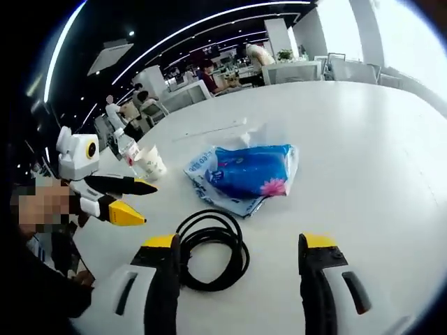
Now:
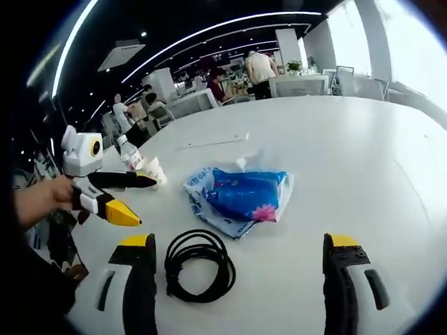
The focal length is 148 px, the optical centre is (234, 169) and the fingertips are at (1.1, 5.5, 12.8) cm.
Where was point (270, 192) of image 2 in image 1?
[277, 165]
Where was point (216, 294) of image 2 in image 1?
[230, 280]
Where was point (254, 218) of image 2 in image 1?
[263, 194]
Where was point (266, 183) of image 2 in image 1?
[272, 156]
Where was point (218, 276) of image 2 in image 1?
[232, 261]
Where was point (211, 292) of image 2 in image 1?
[225, 279]
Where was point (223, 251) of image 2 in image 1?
[237, 235]
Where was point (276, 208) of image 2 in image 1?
[285, 180]
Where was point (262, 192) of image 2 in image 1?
[269, 167]
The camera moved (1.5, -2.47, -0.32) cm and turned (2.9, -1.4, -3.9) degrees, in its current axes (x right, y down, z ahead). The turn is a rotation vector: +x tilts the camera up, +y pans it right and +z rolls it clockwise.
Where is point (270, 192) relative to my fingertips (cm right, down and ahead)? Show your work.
In image 1: (277, 165)
Lens distortion: too large to triangulate
Estimated depth ≈ 20.9 cm
Right of the camera ≈ 5.3 cm
Down from the camera ≈ 3.3 cm
Offset = (right, down, depth) - fingertips = (5.3, 3.3, 20.9) - (1.1, 5.5, 12.8) = (4.2, -2.2, 8.1) cm
Is that point where the fingertips would close? no
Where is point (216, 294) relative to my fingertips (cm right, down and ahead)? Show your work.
In image 1: (230, 280)
Lens distortion: too large to triangulate
Estimated depth ≈ 14.7 cm
Right of the camera ≈ -2.4 cm
Down from the camera ≈ 17.1 cm
Offset = (right, down, depth) - fingertips = (-2.4, 17.1, 14.7) - (1.1, 5.5, 12.8) = (-3.5, 11.6, 1.9) cm
Is that point where the fingertips would close? no
